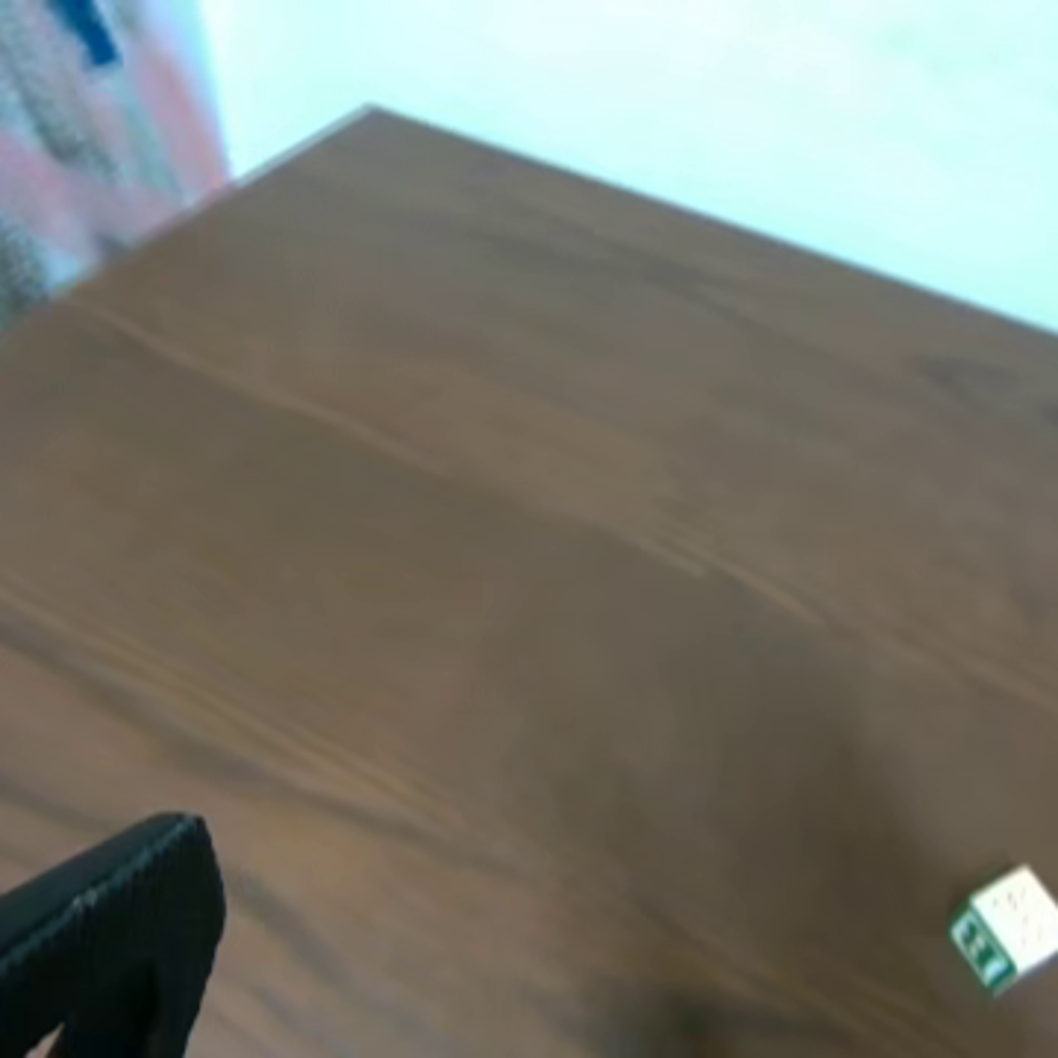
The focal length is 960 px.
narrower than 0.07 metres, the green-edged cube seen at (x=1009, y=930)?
Yes.
